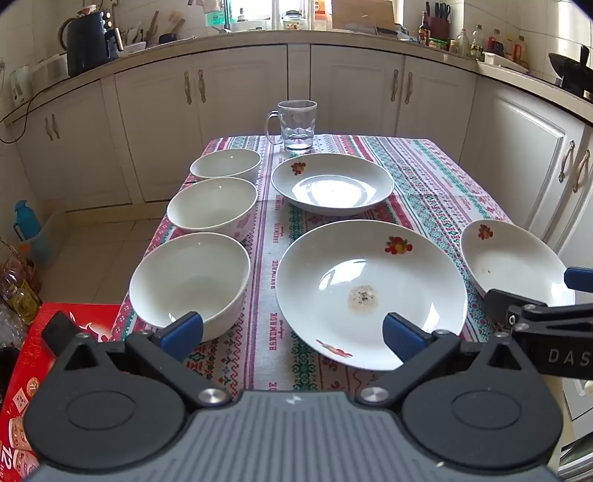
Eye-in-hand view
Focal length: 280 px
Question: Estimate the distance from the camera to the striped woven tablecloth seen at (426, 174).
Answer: 481 millimeters

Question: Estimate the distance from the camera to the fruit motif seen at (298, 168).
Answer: 449 millimeters

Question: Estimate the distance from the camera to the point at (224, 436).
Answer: 46 millimeters

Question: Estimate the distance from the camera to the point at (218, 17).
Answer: 1035 millimeters

